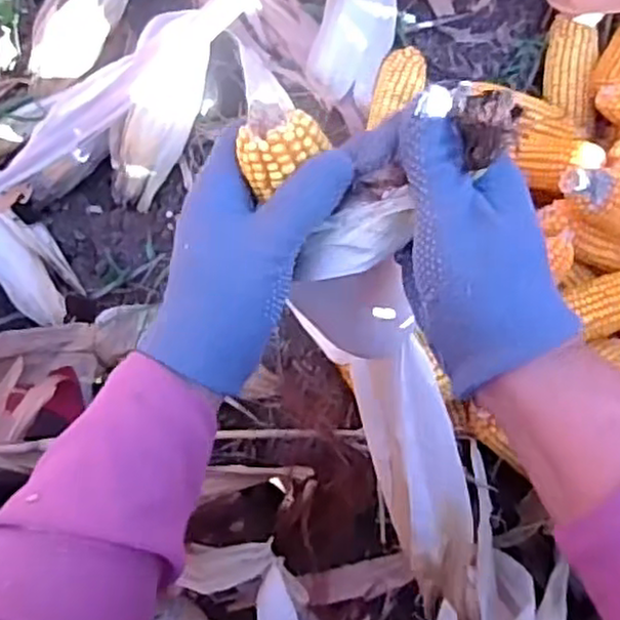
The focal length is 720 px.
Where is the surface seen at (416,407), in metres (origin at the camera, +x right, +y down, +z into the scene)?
(0.065, 0.059, 0.466)

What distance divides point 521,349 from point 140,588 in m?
0.195

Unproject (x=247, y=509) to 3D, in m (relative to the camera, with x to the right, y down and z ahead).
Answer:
(-0.066, 0.197, 0.740)

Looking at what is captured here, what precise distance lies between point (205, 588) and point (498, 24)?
65.9 cm

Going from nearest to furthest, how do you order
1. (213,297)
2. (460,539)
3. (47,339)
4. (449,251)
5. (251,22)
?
(449,251) < (213,297) < (460,539) < (47,339) < (251,22)

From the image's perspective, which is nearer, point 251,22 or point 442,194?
point 442,194

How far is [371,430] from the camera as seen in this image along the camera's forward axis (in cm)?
48.7

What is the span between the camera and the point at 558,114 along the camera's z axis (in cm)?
72.8

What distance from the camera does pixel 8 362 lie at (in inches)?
27.18

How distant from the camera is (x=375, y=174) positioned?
32.5cm

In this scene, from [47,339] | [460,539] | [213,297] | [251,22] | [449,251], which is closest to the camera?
[449,251]

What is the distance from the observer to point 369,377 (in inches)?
18.33

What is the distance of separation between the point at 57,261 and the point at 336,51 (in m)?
0.395

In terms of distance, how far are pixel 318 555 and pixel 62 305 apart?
0.382 metres

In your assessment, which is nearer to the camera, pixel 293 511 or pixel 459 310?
pixel 459 310

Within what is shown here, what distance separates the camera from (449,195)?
299mm

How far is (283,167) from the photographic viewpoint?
32.6 cm

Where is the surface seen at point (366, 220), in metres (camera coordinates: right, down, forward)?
(0.024, -0.041, 0.327)

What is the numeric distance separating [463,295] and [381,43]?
0.537m

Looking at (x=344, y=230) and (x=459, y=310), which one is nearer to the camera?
(x=459, y=310)

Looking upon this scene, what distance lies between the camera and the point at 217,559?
72.4 centimetres

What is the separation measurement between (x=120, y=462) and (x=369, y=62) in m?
0.575

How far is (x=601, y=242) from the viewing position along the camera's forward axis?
0.674 metres
